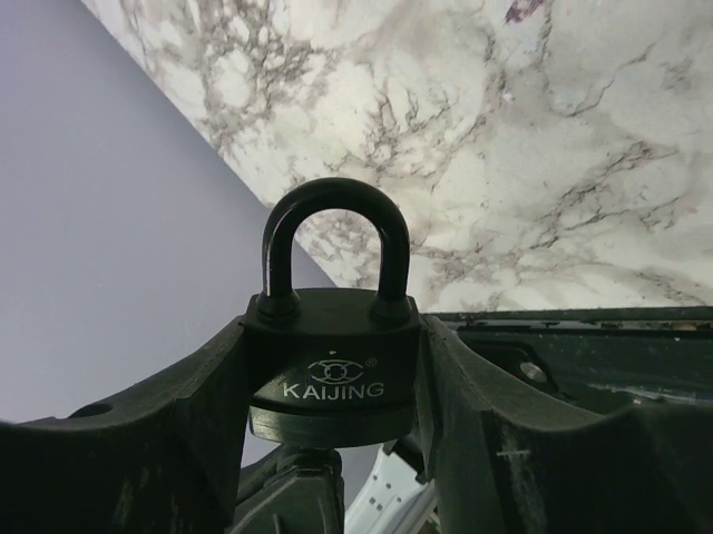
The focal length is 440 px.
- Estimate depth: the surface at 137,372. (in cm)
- 63.6 cm.
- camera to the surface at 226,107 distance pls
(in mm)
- 527 mm.
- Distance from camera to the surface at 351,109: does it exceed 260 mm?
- Yes.
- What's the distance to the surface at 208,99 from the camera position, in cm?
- 54.4 cm.
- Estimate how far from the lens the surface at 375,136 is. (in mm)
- 369 mm.
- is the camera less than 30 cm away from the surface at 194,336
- No.
